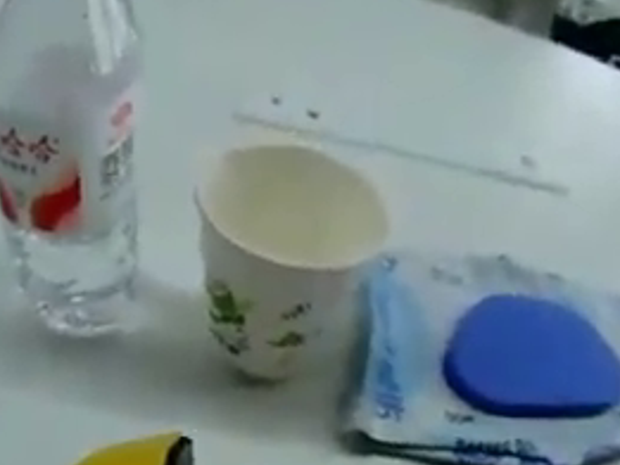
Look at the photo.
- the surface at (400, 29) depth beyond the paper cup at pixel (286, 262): 49 cm.
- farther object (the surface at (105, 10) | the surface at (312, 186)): The surface at (312, 186).
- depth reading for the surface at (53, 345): 20 cm.
